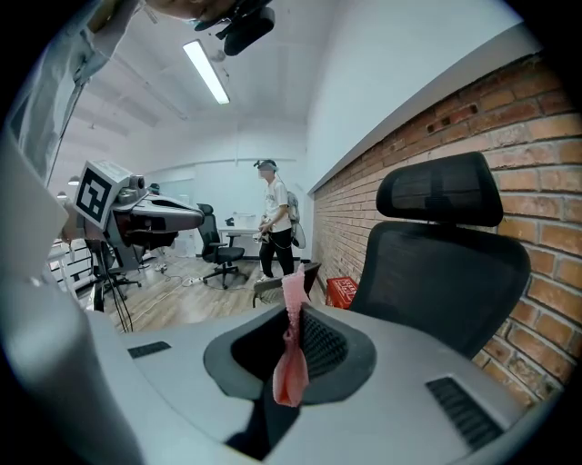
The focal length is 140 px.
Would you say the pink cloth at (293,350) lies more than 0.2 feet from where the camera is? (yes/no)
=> Yes
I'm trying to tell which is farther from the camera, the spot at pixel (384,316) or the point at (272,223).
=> point at (272,223)
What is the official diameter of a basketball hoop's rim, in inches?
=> The official diameter of a basketball rim is 18 inches.
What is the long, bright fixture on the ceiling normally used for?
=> Lighting the room
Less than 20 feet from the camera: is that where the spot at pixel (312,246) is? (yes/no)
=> Yes
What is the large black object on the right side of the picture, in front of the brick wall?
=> It is an office chair with a headrest.
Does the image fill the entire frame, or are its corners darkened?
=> The corners of the image are dark, as is typical of a very wide-angle lens.
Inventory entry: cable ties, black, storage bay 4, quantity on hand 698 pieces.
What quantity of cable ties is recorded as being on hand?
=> The recorded quantity on hand is 698 pieces.
